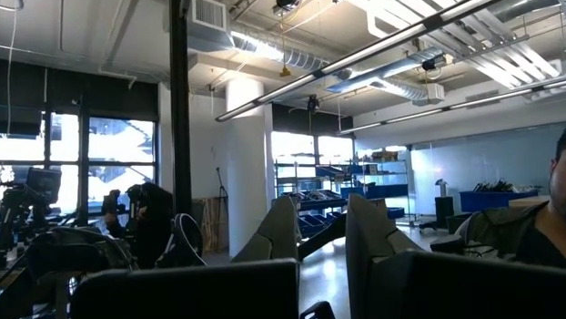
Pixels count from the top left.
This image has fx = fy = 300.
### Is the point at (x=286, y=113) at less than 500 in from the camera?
yep

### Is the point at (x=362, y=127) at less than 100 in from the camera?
nope

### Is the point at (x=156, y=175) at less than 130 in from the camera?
nope

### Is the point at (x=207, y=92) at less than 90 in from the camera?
nope

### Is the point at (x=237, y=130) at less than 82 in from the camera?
nope

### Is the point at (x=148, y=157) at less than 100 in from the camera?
nope

